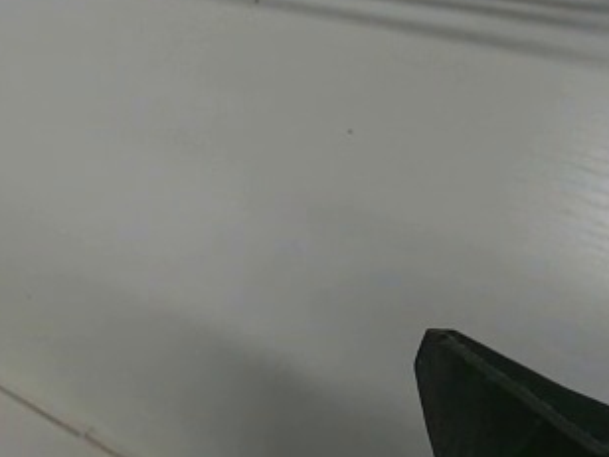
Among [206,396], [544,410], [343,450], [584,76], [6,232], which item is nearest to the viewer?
[544,410]

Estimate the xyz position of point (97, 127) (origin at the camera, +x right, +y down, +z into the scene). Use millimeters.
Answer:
(-95, -46, 349)

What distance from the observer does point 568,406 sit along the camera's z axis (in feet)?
0.350

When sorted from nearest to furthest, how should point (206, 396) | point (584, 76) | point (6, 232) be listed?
point (584, 76) < point (206, 396) < point (6, 232)

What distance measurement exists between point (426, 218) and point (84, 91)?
0.170 m

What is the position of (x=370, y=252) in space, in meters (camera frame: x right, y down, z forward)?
(0.024, 0.009, 0.297)

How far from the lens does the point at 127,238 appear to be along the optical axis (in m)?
0.338

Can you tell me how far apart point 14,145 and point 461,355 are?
295mm

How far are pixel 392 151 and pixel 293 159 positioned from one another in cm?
3.9

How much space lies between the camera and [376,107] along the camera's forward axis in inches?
11.83

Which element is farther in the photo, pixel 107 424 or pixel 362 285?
pixel 107 424

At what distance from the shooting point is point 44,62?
36.4 cm

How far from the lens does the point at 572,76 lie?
27.6 cm

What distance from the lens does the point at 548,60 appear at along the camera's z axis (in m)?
0.279

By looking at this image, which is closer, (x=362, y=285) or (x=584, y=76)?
(x=584, y=76)

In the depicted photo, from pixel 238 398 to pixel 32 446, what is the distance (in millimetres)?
109

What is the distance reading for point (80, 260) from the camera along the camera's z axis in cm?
34.7

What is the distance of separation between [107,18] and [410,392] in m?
0.212

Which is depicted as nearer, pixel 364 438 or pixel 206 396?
pixel 364 438

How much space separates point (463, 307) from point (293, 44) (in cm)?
12.2

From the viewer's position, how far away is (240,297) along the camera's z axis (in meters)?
0.315

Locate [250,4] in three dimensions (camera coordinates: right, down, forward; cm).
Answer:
(-2.3, -9.3, 32.4)

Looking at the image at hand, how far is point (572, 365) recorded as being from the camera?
0.269 metres
